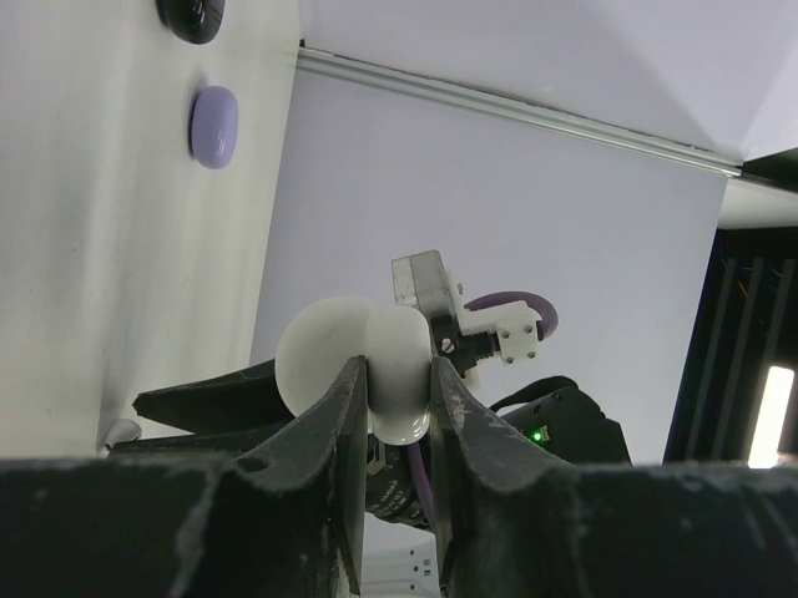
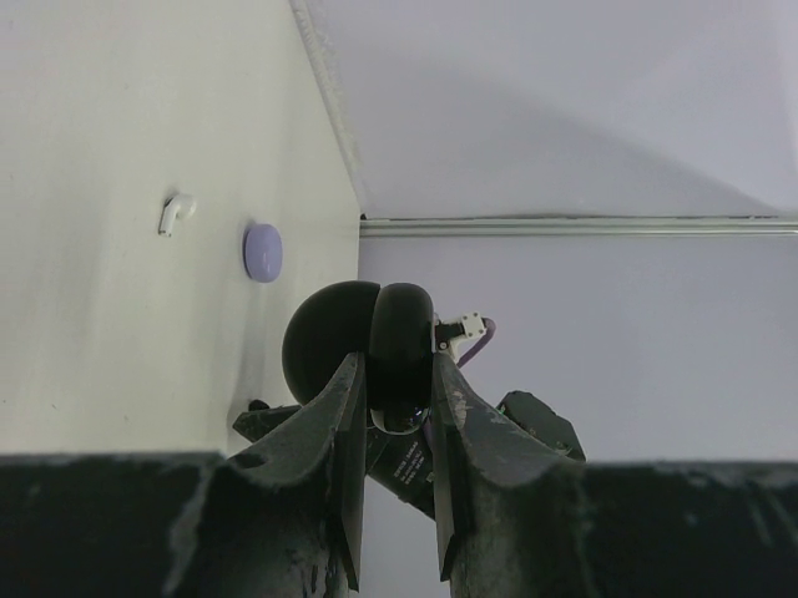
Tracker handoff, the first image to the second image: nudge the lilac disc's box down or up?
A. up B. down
B.

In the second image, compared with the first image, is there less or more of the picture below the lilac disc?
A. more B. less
B.

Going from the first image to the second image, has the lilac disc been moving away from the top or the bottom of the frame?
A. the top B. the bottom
A.

